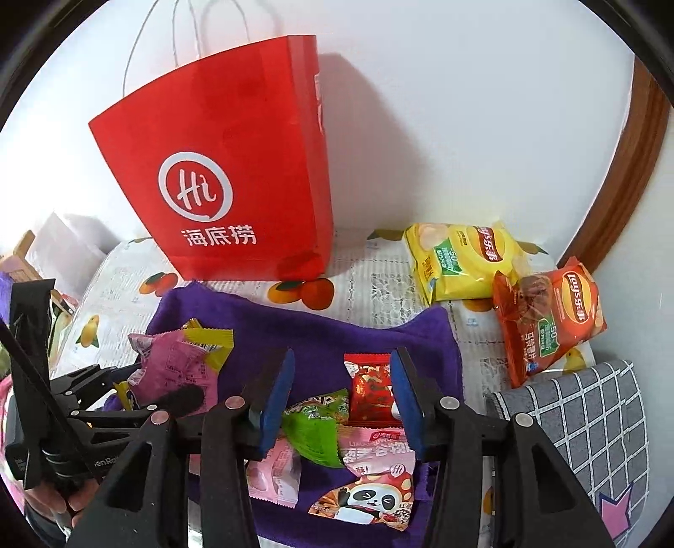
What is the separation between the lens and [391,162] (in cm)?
29.9

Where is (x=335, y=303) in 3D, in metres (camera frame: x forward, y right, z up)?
(0.305, -0.007, -0.020)

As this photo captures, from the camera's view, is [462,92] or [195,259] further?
[195,259]

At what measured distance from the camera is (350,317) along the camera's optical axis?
11.49 inches

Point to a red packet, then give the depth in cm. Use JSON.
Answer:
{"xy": [371, 388], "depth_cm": 21.4}

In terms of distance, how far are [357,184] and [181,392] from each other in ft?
1.015

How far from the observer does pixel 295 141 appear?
17.3cm

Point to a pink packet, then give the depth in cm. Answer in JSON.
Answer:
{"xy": [375, 451], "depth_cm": 15.7}

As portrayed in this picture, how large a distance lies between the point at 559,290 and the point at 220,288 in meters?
0.426

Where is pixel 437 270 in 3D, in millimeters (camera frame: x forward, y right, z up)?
(264, 102, 16)

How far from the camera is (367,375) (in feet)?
0.720

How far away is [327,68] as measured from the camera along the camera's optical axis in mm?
205

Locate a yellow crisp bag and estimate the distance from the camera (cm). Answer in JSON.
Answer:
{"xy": [464, 261], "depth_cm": 27.0}

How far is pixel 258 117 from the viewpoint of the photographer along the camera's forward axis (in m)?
0.154

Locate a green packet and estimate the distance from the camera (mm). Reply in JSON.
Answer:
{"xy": [316, 426], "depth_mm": 155}

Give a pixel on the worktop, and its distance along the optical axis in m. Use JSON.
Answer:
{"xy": [371, 287], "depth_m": 0.317}

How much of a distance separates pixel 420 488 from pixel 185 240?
13.33 inches

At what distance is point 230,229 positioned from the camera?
0.247 meters

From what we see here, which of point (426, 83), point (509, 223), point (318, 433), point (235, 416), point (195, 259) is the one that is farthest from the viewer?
point (509, 223)

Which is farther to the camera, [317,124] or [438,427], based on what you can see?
[317,124]

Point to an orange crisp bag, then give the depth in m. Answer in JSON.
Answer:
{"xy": [552, 316], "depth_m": 0.213}

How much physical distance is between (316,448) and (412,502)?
0.291 ft

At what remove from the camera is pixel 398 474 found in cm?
14.0
